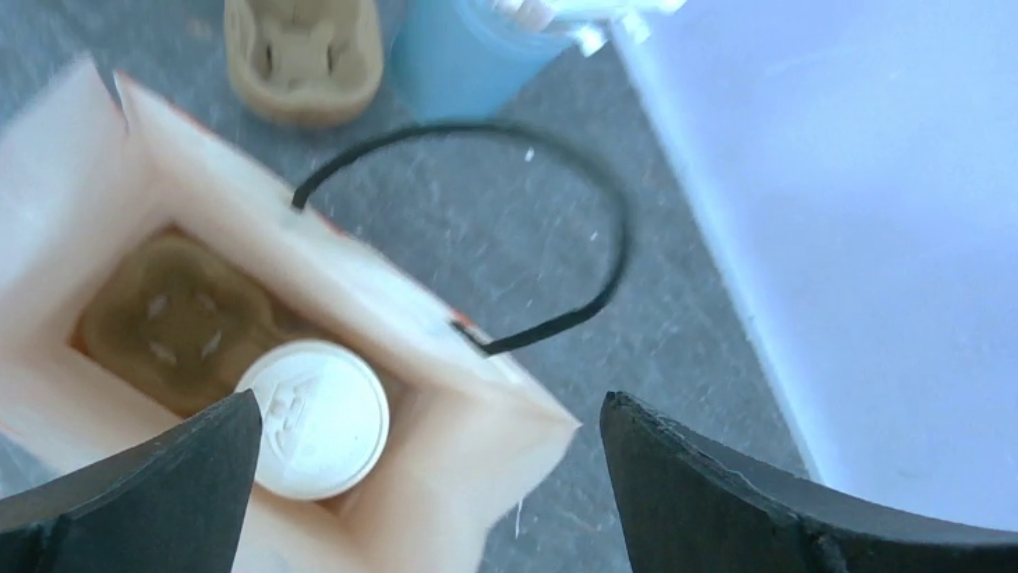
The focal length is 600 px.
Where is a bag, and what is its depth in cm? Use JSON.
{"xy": [96, 174], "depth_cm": 22.5}
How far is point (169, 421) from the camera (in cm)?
37.7
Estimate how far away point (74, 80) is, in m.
0.19
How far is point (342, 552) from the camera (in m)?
0.30
